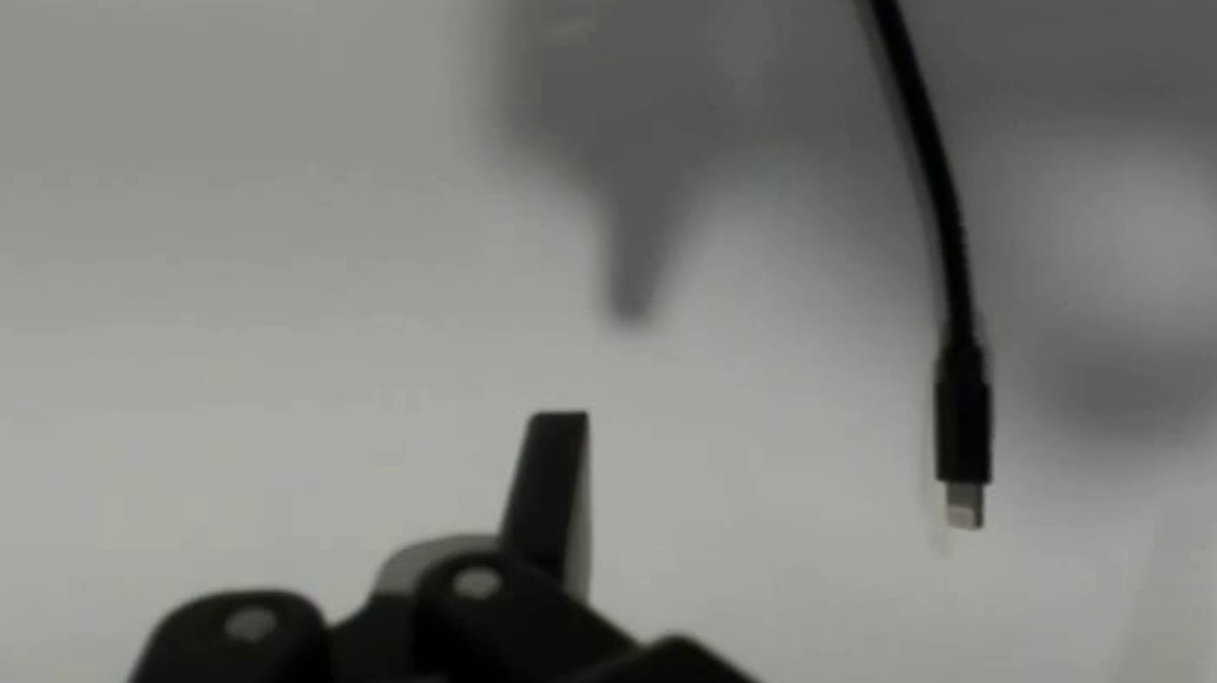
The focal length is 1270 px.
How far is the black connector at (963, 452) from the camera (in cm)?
18.1
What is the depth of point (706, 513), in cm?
19.8
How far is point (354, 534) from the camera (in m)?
0.207
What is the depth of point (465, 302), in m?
0.199
